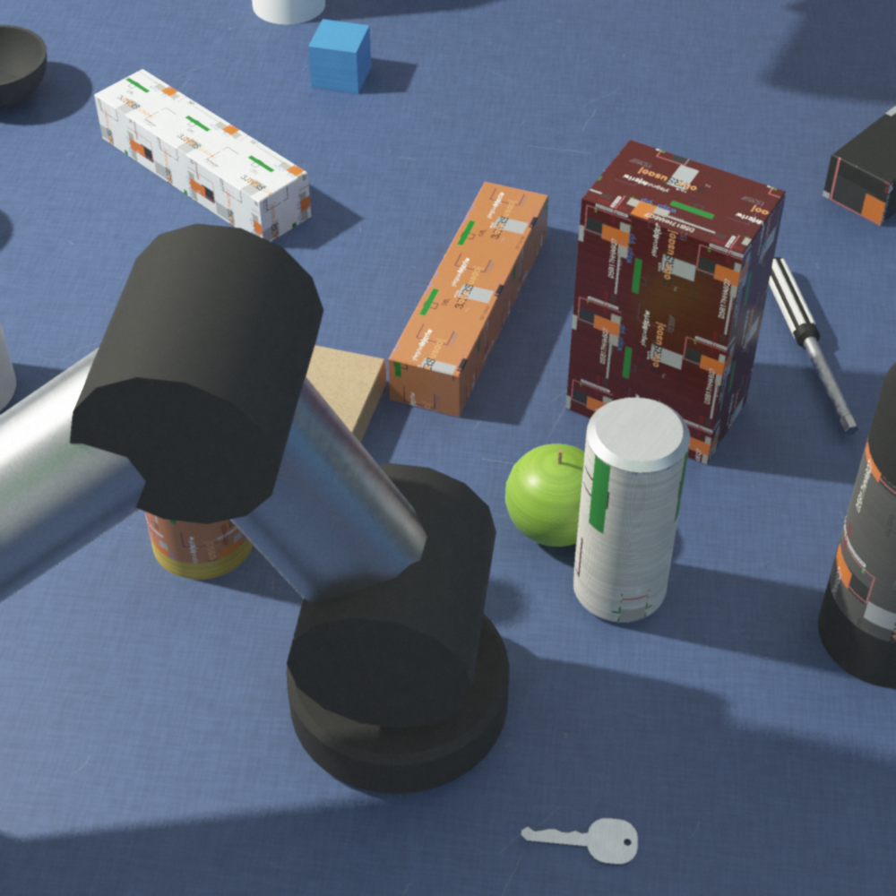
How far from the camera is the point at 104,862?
0.818 m

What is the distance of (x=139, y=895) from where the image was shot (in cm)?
80.6

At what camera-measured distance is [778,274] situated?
1.097 metres

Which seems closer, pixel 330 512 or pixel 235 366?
pixel 235 366

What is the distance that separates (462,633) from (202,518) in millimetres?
140

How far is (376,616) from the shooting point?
0.750 m

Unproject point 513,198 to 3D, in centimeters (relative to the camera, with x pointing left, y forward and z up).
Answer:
(-4.5, 111.8, 17.1)

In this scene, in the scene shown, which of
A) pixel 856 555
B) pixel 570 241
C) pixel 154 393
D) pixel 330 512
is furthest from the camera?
pixel 570 241

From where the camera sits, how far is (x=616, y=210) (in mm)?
902

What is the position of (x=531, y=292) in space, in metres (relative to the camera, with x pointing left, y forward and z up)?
(-0.057, 1.108, 0.106)

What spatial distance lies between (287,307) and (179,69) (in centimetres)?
64.3

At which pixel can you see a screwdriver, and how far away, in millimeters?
(808, 337), 1060 millimeters

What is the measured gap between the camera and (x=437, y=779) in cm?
83.8

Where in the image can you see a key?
(596, 840)

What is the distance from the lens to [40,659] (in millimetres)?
902

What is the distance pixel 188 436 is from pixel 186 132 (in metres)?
0.544

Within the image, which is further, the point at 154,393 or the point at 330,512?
the point at 330,512

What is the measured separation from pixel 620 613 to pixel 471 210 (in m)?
0.334

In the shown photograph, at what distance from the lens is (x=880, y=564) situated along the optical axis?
2.712 ft
